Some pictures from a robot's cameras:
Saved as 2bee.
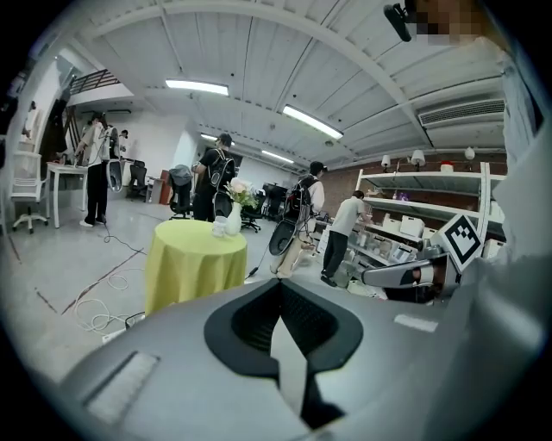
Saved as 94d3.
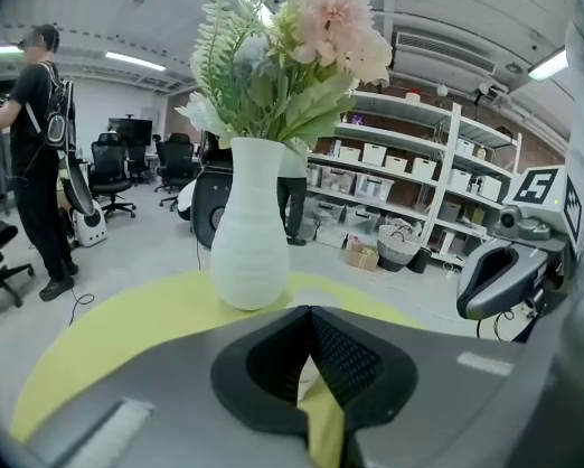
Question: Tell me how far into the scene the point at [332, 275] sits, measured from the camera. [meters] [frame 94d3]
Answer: 1.45 metres

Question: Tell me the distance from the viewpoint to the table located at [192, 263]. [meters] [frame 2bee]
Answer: 0.42 metres

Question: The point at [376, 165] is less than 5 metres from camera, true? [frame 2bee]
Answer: yes

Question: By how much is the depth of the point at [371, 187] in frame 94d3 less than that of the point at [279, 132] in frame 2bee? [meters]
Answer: 1.52 metres

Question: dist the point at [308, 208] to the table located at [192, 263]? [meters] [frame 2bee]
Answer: 1.25 metres

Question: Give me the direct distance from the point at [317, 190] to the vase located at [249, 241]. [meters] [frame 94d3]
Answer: 1.98 metres

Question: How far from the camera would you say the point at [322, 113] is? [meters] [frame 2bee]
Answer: 2.02 metres

